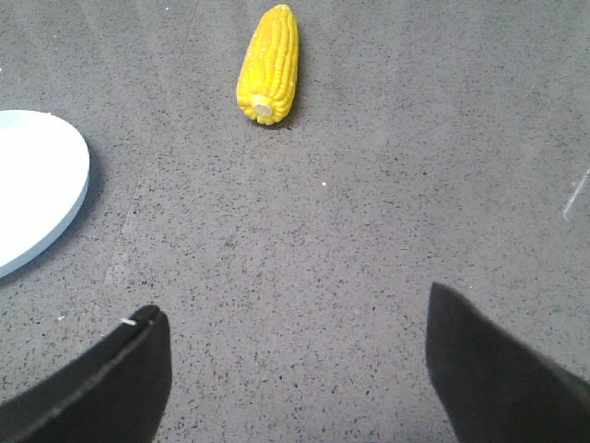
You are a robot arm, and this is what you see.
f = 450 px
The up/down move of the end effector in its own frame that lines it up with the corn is 3.0 centimetres up.
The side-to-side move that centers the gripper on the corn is 2.8 centimetres left.
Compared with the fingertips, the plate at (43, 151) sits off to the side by 22.2 centimetres left.
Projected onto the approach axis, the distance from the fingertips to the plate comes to 29.2 centimetres.
